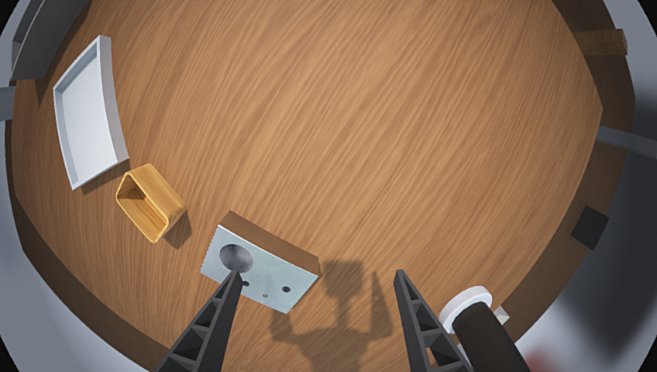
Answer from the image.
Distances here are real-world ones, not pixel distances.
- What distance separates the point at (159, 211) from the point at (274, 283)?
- 143 millimetres.
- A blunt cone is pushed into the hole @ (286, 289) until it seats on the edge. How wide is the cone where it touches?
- 8 millimetres.
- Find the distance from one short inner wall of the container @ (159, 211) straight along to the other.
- 61 millimetres.
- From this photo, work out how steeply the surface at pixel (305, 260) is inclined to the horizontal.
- 90 deg.
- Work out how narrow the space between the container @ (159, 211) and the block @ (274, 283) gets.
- 43 millimetres.
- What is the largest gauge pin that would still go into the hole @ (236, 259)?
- 32 millimetres.
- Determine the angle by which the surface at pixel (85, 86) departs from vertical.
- 90 deg.
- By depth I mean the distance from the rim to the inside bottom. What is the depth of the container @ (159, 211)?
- 31 millimetres.
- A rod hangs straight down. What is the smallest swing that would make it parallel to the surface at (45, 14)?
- 0 deg.
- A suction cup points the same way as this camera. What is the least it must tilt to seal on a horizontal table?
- 18 deg.
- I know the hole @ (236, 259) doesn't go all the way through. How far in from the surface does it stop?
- 29 millimetres.
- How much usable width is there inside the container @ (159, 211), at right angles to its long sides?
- 39 millimetres.
